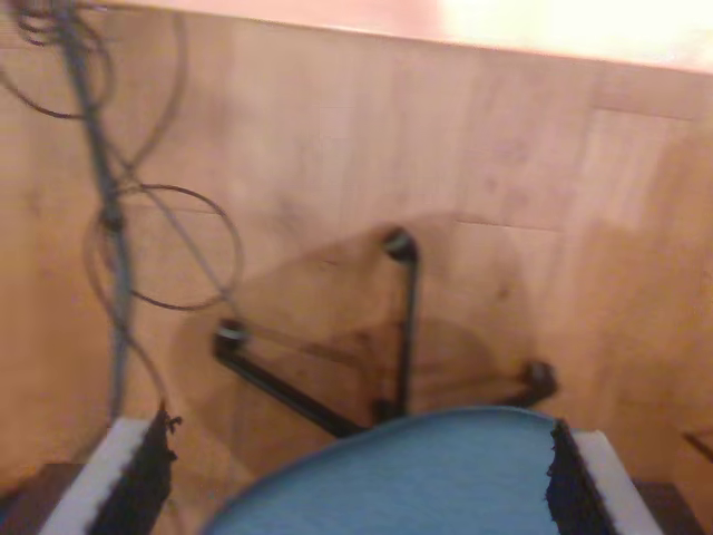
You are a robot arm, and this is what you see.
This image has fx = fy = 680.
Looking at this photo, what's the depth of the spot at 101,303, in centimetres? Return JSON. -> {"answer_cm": 104.3}
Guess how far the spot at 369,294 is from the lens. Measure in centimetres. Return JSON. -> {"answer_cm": 102.5}
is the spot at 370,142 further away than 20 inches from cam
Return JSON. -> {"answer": true}
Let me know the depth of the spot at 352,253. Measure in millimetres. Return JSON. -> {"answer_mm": 1002}
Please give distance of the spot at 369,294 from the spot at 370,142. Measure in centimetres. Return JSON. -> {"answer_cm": 23.2}
